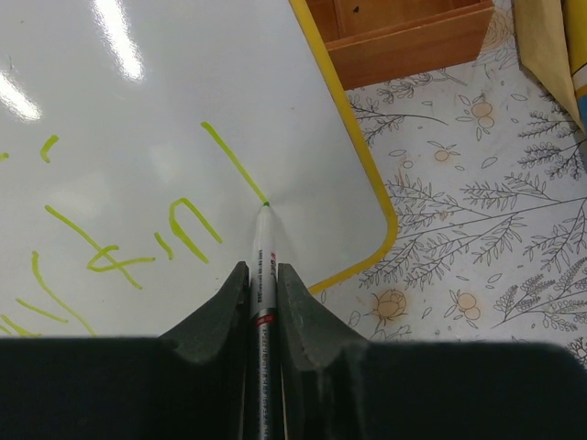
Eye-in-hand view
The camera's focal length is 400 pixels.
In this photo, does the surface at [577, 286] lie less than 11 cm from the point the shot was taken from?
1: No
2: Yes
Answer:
1
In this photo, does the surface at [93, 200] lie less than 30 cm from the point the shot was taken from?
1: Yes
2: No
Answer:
1
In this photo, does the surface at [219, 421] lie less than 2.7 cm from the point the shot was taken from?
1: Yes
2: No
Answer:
2
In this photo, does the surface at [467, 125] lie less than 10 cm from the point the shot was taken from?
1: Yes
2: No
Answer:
2
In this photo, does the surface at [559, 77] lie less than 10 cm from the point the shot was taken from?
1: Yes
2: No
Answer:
2
